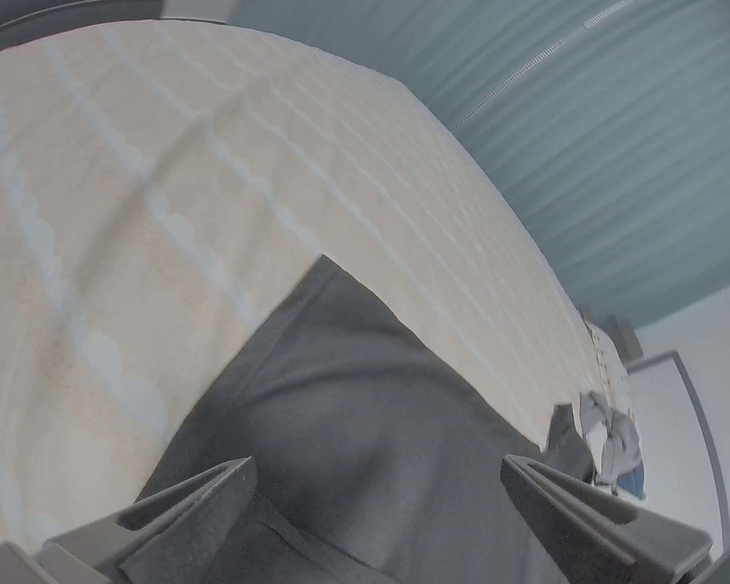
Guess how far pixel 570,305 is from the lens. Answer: 104 cm
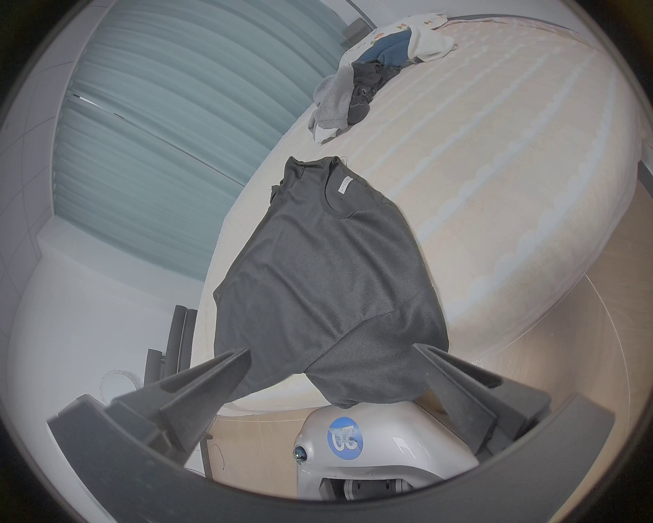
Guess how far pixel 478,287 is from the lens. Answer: 12 cm
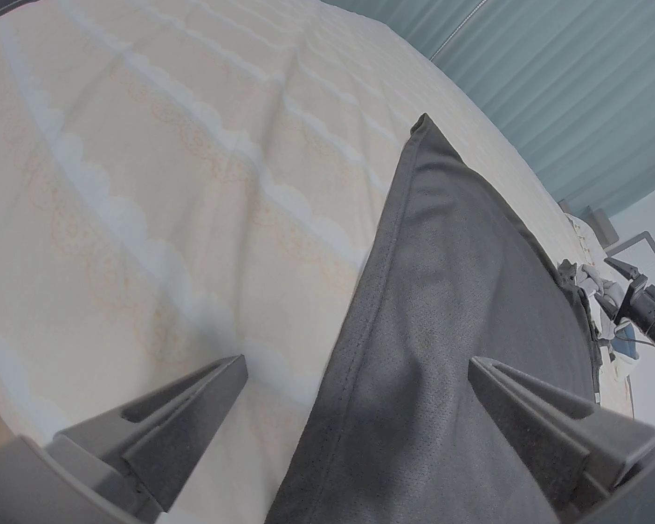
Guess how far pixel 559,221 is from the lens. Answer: 70 cm
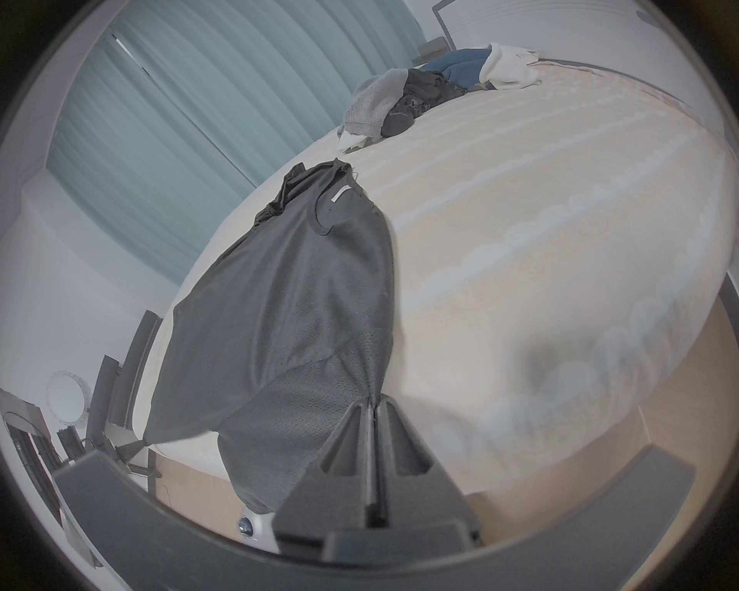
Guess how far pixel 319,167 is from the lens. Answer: 35 cm
